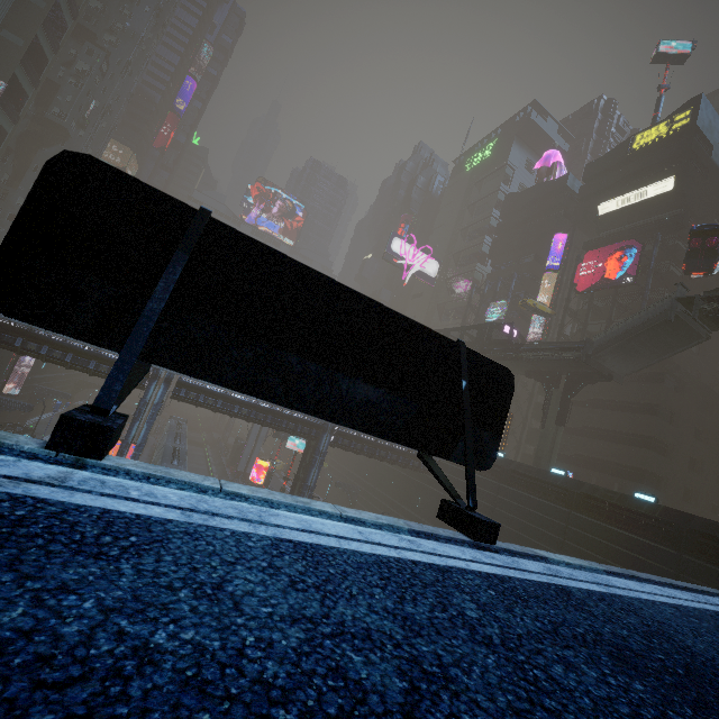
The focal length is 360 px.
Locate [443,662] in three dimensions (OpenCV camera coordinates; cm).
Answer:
(41, 149, 177)

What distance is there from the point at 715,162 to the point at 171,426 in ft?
244

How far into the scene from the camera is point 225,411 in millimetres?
27906

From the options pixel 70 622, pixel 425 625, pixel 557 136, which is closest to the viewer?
pixel 70 622

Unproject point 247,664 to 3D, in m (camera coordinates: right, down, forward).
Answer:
(-0.42, 1.14, 1.34)

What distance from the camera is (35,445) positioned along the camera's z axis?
2727 millimetres

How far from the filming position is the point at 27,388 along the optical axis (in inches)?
1586

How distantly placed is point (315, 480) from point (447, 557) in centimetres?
2885

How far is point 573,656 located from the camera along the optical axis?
2.31 metres

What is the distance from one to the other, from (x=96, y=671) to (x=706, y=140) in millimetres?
59042

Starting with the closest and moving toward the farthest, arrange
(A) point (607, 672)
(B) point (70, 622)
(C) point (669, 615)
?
(B) point (70, 622) → (A) point (607, 672) → (C) point (669, 615)

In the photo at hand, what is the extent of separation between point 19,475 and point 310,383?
3.41 metres

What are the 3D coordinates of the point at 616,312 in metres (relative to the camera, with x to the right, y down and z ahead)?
(27.54, -5.00, 38.56)

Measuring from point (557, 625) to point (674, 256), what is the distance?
45.9 m

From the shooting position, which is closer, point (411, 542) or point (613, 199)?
point (411, 542)

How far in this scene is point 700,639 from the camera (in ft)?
12.0

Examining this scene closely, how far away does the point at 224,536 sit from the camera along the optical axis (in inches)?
91.7

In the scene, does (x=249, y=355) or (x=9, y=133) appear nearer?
(x=249, y=355)

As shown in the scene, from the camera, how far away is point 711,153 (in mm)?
39000

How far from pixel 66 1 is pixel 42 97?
17.0m

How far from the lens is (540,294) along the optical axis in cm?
4797

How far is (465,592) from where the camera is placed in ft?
9.12

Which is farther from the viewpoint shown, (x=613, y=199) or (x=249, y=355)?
(x=613, y=199)
